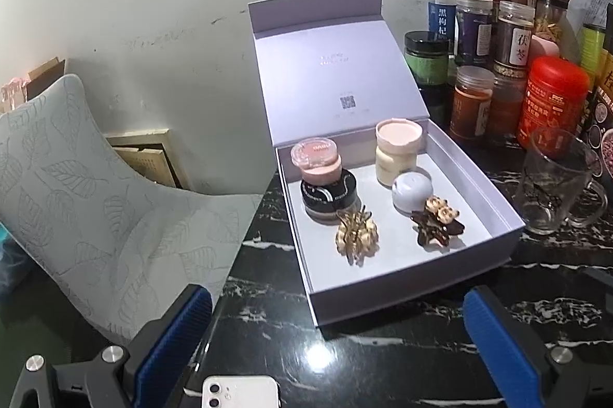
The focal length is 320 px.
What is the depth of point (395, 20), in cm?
53.7
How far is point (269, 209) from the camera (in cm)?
41.1
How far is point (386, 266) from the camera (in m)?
0.33
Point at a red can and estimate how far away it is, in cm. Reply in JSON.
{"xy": [552, 105], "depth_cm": 38.7}
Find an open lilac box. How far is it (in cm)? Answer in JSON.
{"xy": [405, 283], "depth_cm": 27.7}
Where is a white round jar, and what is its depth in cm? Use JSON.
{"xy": [413, 193], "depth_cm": 36.4}
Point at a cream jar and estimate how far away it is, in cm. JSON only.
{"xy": [397, 152], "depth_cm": 37.9}
